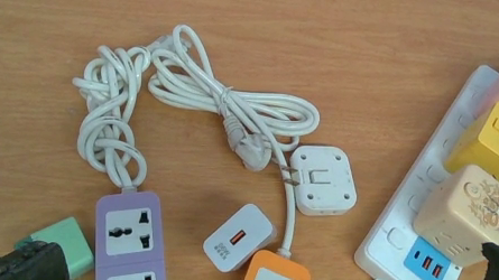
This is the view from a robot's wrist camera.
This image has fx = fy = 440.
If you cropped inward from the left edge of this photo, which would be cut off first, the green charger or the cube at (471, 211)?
The green charger.

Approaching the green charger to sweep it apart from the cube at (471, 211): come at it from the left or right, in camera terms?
Right.

